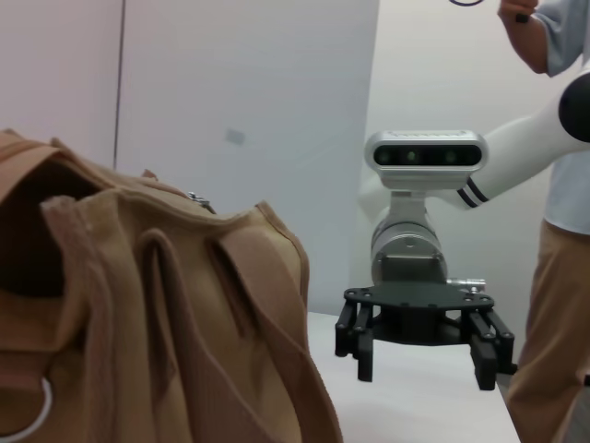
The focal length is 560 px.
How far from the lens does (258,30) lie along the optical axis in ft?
2.66

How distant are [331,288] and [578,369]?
0.59 m

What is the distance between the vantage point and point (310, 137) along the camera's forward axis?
81.3cm

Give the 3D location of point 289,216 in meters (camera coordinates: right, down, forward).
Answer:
(0.002, -0.011, 0.832)

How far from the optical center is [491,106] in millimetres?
1754

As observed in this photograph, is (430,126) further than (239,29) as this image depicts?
Yes

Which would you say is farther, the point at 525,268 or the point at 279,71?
the point at 525,268

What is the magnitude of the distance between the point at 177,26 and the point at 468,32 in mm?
1173

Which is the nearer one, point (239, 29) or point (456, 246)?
point (239, 29)

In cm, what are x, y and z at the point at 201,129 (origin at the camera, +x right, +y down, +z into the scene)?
(-13.2, -14.2, 84.8)

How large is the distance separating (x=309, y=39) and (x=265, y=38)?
6.5 centimetres

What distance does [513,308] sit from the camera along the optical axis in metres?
1.93

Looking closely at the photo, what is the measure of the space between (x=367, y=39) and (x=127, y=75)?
1.196 feet

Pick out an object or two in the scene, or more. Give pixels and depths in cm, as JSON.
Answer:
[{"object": "person", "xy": [553, 277], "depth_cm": 107.2}]

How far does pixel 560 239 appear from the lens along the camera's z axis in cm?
105.5

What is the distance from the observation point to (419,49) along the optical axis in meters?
1.75

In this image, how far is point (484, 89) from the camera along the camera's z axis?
5.740 feet

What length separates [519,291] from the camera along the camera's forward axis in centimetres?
191.7
